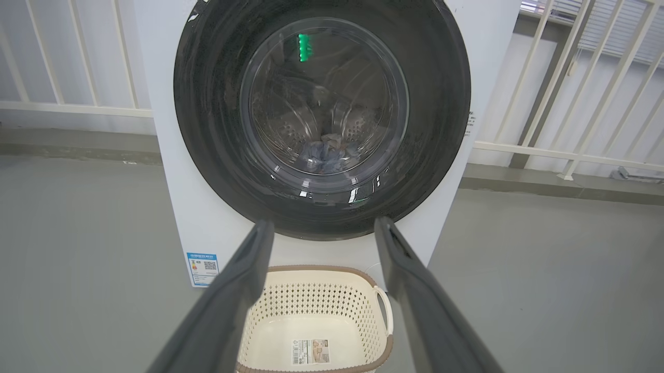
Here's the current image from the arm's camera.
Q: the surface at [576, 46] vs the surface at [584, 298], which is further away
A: surface at [576, 46]
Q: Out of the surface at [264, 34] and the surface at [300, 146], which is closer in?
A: surface at [264, 34]
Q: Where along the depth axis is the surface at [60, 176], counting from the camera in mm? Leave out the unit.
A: 980
